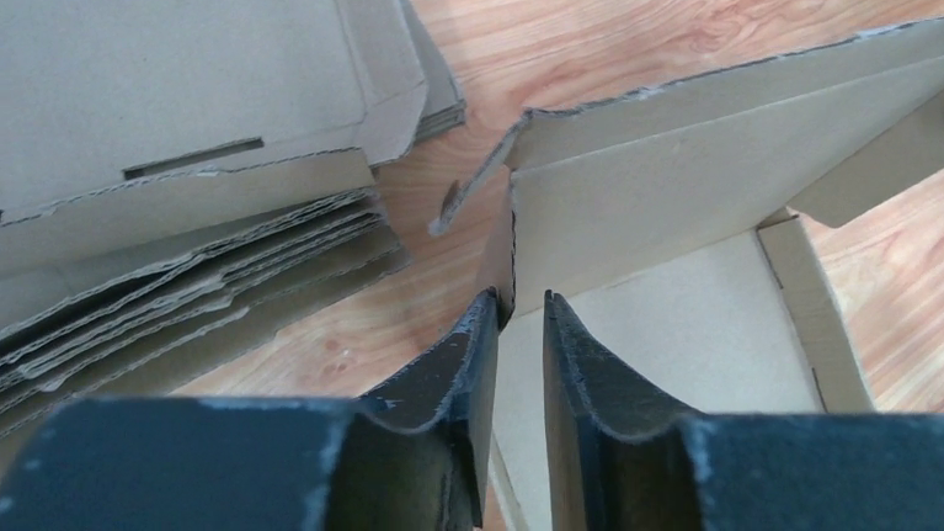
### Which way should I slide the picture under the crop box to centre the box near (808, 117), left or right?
left

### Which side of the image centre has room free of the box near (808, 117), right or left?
left

